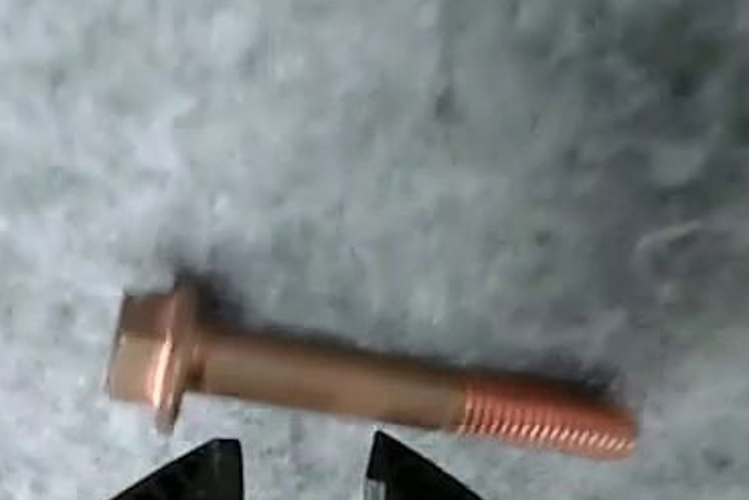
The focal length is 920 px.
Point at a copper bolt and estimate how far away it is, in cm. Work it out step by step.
Position in the image: (365, 377)
Endpoints: (111, 349), (586, 382)
Span in pixels = √((586 - 111)² + (382 - 349)²) = 476 px
True span ≈ 7.1 cm
Depth = focal length · true span / span in pixels = 920 · 7.1 / 476 = 13.7 cm
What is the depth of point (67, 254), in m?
0.122
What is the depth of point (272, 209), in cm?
11.9
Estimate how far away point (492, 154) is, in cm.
11.6
